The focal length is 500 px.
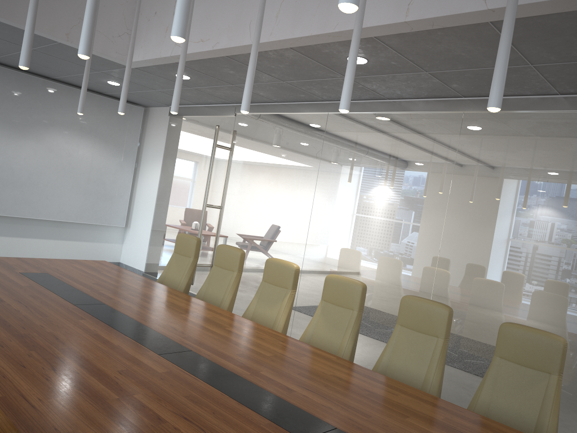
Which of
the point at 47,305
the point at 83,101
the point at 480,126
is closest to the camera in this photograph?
the point at 47,305

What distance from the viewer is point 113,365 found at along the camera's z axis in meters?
2.82

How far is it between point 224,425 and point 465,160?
4.36 metres

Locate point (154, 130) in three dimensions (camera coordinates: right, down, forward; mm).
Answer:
(-2736, -1750, 10174)

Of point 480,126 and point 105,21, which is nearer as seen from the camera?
point 480,126

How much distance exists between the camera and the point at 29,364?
263 cm

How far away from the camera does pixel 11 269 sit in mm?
4841

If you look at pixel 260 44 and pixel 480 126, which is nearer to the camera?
pixel 260 44

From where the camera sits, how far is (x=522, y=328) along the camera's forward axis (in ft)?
11.2

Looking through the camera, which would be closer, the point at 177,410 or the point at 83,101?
the point at 177,410

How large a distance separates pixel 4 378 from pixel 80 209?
7665 mm

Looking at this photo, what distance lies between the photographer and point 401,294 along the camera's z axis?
6.02m

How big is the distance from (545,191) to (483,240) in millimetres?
796

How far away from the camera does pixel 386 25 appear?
3.97 metres

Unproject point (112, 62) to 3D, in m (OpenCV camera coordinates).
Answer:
(-2.44, -2.13, 6.92)

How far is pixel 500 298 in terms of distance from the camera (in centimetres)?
525

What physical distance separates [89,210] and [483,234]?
7352mm

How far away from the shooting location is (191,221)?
8966mm

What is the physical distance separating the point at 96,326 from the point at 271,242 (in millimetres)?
4237

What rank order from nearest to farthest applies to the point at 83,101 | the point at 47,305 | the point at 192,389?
1. the point at 192,389
2. the point at 47,305
3. the point at 83,101

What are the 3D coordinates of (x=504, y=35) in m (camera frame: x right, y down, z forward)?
(1.14, -0.95, 2.63)

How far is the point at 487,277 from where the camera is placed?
536cm

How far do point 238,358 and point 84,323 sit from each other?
1.14m
